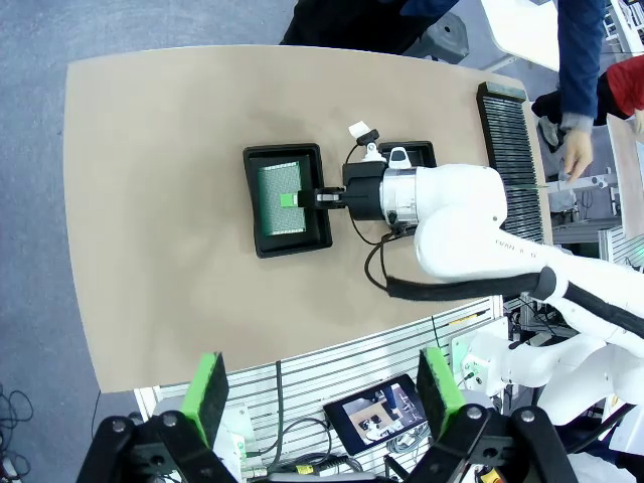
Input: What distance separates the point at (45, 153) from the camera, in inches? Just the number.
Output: 44.9
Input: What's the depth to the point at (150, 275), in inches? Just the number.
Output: 21.8
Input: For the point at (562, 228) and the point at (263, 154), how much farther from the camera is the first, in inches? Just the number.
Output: 45.5
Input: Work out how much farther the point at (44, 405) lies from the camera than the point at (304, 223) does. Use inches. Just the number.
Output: 18.5
